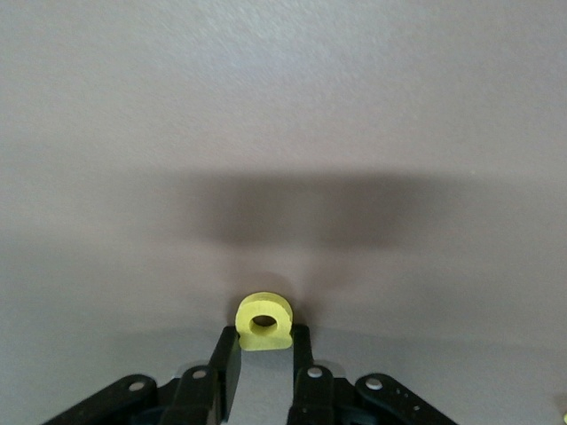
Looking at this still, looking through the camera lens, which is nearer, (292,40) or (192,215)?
(292,40)

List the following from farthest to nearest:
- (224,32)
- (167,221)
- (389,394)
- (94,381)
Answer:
(94,381) > (167,221) > (224,32) > (389,394)

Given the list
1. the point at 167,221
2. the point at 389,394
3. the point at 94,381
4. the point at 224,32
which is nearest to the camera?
the point at 389,394

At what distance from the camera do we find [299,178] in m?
0.14

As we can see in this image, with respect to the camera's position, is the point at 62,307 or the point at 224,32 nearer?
the point at 224,32

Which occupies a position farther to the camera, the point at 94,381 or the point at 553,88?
the point at 94,381

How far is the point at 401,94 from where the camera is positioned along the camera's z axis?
0.12 metres

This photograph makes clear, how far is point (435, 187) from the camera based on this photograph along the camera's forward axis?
13.4cm

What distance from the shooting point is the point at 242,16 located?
0.400 ft

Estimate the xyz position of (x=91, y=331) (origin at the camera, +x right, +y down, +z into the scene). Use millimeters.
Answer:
(-91, 57, 162)

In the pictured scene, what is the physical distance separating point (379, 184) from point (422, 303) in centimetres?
5.7

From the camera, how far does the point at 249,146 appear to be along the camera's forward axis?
13.4 cm

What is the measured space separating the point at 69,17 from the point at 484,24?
0.15 metres

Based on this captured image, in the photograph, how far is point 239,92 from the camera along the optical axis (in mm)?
129

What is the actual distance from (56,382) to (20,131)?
12.4cm

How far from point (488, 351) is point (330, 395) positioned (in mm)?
92

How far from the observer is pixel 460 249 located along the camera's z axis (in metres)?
0.14

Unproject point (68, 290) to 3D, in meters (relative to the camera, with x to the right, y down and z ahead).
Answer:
(-0.099, 0.036, 0.157)

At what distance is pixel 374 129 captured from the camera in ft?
0.42

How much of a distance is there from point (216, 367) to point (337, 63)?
0.388 feet

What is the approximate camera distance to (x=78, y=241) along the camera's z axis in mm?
150

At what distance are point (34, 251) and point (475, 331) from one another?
19.9cm

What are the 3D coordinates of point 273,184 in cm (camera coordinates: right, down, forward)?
(-0.4, -1.1, 13.8)
